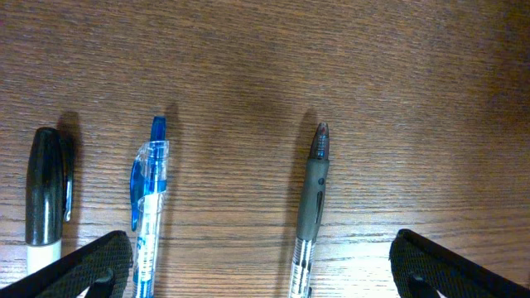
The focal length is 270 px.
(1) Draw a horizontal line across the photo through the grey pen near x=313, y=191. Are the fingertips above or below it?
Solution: below
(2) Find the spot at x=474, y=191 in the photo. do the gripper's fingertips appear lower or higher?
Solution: lower
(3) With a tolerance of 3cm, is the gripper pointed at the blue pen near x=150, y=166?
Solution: no
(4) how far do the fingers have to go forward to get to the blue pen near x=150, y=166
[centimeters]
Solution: 3.1cm
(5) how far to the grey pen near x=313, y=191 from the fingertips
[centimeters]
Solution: 4.1cm
